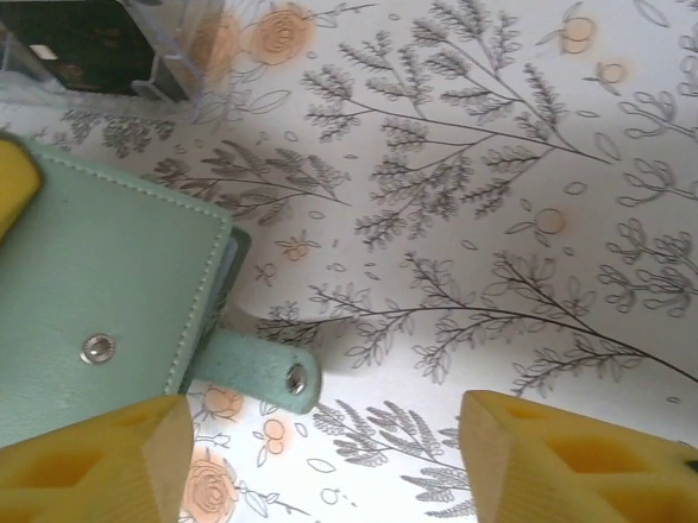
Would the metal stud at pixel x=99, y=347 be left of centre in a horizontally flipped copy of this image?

no

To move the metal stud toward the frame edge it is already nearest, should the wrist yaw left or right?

right

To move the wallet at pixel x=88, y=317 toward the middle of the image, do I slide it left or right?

right

